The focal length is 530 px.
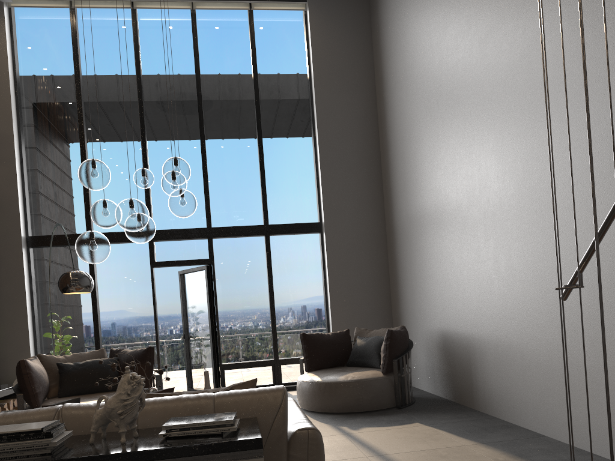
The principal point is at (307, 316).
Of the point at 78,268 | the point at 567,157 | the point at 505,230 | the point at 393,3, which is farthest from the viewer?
the point at 78,268

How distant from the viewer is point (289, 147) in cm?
813

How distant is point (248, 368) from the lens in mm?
7996

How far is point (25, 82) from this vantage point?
758 cm

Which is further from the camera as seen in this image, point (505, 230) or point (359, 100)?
point (359, 100)

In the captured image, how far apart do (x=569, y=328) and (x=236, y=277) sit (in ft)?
16.9

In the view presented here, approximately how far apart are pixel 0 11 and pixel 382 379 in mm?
7217

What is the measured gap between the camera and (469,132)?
517cm

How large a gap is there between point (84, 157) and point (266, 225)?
2779 mm

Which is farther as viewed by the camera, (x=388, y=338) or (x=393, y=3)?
(x=393, y=3)

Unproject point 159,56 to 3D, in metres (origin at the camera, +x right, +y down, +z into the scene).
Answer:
(-2.21, -3.88, 7.85)

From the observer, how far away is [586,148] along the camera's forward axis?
3.55 m

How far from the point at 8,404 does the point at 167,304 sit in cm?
1847

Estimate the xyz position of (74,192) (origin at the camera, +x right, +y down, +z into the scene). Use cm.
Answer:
(-339, -180, 767)

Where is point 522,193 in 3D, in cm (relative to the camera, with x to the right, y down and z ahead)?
(178, -101, 434)

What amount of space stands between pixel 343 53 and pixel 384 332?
14.5 ft

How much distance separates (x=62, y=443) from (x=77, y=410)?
0.24m

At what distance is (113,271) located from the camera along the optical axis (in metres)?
7.74

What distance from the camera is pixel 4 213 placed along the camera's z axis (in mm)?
7276

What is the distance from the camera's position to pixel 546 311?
4135 millimetres

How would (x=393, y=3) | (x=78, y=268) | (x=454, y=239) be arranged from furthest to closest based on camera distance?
(x=78, y=268)
(x=393, y=3)
(x=454, y=239)

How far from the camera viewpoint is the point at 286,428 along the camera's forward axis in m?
2.34
